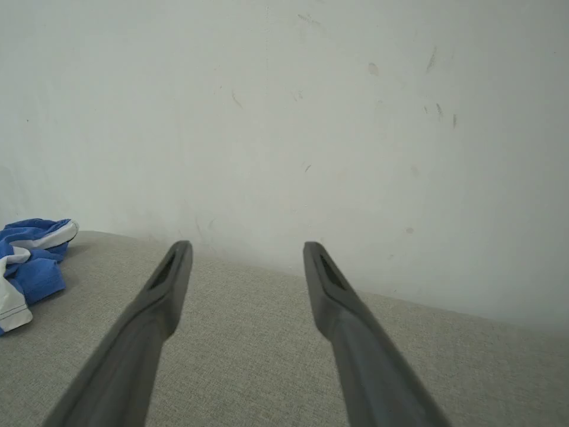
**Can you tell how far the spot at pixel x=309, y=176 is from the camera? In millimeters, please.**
448 mm

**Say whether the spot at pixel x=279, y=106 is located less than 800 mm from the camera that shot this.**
yes

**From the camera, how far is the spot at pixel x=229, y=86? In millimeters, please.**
431 mm

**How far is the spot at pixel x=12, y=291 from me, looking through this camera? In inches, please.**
10.7 in

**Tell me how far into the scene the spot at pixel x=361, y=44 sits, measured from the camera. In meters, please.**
0.349 m

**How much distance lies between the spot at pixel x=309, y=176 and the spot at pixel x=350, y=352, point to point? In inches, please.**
15.3 in

